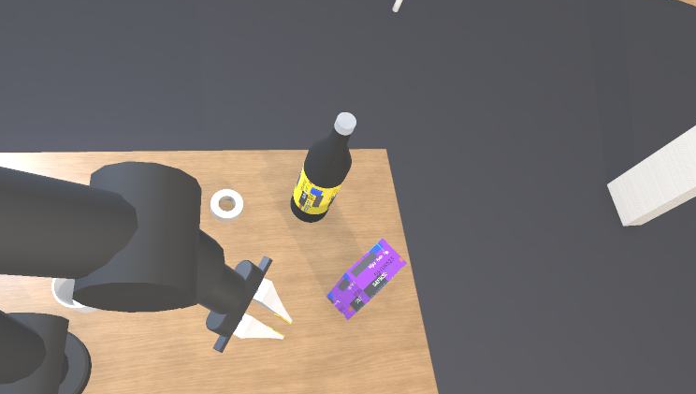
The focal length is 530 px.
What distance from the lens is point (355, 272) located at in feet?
2.786

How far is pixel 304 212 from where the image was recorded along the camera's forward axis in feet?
3.271

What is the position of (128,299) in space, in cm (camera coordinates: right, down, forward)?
(-18.1, 8.4, 43.6)

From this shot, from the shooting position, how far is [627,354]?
6.607 feet

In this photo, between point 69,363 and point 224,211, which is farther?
point 224,211

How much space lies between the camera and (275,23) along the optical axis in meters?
2.285

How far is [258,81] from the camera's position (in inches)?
83.92

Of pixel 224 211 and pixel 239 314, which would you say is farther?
pixel 224 211

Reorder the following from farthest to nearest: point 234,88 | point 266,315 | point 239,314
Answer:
point 234,88
point 266,315
point 239,314

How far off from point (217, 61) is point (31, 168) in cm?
128.3

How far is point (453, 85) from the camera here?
238.9 cm

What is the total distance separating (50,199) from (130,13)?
2.015 metres

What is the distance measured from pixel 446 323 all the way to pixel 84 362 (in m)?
1.333

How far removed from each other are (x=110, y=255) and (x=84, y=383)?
510 mm

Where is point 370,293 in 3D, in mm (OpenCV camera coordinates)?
(36, 153, 840)

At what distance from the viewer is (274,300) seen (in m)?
0.599

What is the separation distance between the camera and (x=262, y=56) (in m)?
2.191

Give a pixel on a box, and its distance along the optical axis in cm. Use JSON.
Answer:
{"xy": [366, 279], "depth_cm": 84.9}

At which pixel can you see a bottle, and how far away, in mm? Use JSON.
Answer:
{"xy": [324, 171], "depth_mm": 860}
